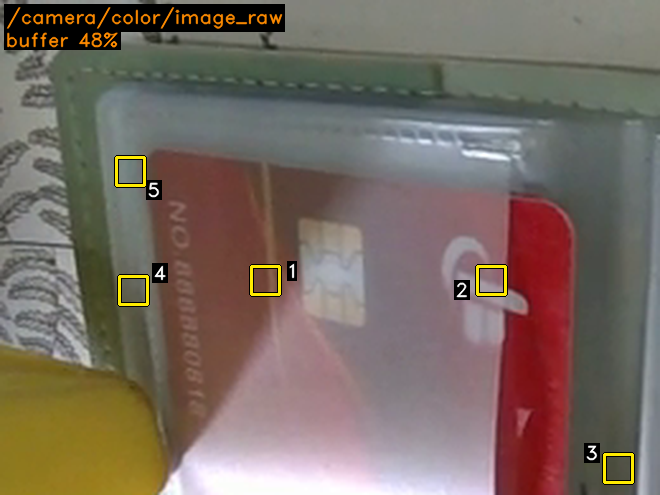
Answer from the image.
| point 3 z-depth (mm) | 94 |
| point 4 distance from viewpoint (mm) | 132 |
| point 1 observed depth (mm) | 113 |
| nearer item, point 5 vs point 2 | point 2 |
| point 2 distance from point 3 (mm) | 22 |
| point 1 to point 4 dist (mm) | 26 |
